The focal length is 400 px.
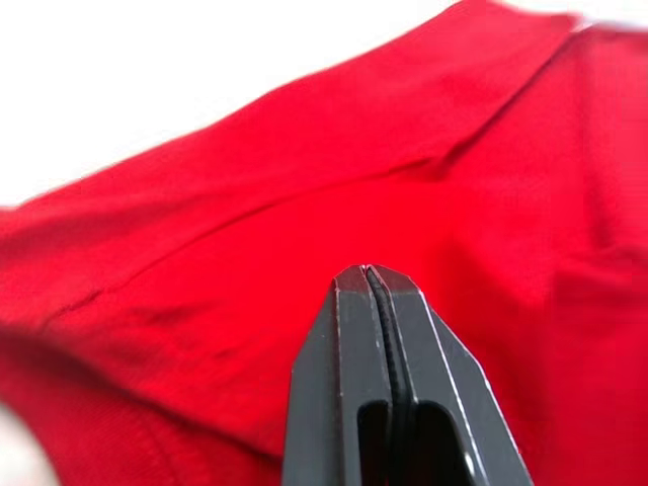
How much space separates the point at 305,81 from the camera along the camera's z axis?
0.156 m

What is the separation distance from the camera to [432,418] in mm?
56

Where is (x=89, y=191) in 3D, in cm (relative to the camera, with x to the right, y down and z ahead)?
(-6.9, -1.5, 11.7)

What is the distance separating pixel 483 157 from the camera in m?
0.140

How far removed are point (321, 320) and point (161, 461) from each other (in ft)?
0.155

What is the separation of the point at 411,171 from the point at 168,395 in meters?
0.097

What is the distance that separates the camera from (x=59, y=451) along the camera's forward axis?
0.081 metres

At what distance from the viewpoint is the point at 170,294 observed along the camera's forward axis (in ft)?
0.324

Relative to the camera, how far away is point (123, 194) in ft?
0.377

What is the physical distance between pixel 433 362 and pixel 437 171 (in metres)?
0.086

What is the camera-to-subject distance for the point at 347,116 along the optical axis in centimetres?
14.4

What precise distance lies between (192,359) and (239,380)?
1.2 centimetres

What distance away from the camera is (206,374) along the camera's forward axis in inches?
3.52

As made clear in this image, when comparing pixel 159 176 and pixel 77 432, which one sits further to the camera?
pixel 159 176

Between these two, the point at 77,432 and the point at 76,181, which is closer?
the point at 77,432

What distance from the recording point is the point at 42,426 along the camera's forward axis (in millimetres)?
82

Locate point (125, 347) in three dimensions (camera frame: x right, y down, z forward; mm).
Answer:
(-44, 24, 88)

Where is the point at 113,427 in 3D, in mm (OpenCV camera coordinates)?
(-44, 39, 82)

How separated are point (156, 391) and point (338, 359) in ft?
0.157

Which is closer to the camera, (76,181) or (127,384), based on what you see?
(127,384)

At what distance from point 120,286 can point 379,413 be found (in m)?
0.073
